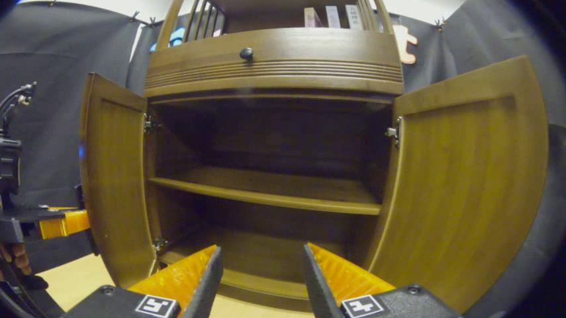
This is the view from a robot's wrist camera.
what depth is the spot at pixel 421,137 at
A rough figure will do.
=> ~24 cm
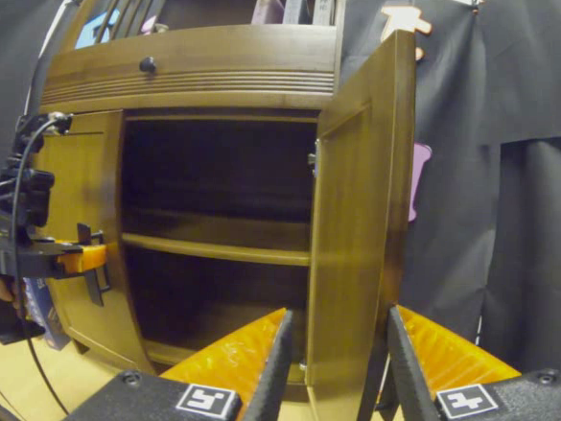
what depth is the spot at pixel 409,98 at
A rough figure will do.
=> ~11 cm
